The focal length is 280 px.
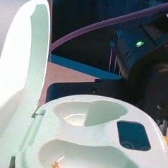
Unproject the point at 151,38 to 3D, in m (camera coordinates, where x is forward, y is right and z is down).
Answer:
(0.234, 0.058, -0.039)

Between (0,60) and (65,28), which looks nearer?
(0,60)

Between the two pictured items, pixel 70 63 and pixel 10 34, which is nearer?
pixel 10 34

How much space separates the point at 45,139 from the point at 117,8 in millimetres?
756

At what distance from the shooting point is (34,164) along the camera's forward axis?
0.203 feet

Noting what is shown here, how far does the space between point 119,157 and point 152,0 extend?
2.357 ft

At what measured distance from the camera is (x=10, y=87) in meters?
0.085

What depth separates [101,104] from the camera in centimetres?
9.7

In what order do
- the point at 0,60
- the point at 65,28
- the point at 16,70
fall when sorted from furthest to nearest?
the point at 65,28
the point at 16,70
the point at 0,60

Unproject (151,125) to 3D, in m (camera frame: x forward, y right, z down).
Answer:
(0.082, 0.020, 0.012)

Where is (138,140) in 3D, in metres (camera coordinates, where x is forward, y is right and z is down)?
(0.073, 0.014, 0.015)

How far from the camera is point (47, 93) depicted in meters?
0.269

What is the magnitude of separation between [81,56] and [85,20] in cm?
12.5

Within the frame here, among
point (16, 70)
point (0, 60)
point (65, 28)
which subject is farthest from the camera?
point (65, 28)

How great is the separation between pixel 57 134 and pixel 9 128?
1.4cm

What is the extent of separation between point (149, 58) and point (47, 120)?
15.7cm

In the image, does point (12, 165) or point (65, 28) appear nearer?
point (12, 165)

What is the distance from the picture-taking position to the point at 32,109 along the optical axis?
0.292 feet

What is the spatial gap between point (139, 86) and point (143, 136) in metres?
0.158

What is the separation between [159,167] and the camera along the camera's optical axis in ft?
0.211

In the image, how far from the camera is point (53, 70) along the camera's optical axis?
85.5 centimetres

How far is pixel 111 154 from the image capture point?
0.224 feet

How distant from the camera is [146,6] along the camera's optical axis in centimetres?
73.5
